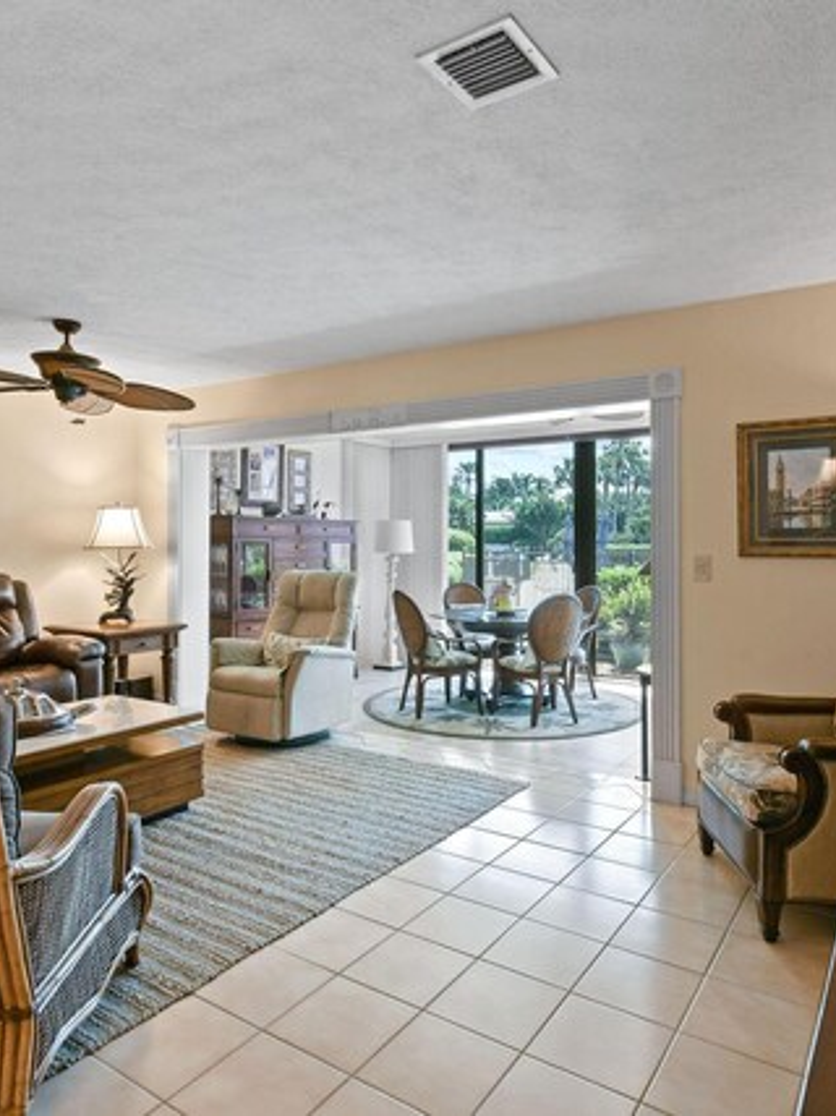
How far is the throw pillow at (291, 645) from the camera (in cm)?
519.5
